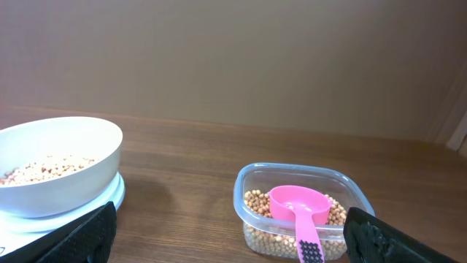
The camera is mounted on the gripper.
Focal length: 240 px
L/R of the bowl located at column 80, row 136 w.r.t. gripper	Left
the bowl located at column 80, row 136 offset from the gripper tips along pointing direction	10 inches
sideways offset of the scale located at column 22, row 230 from fingertips	9 inches left
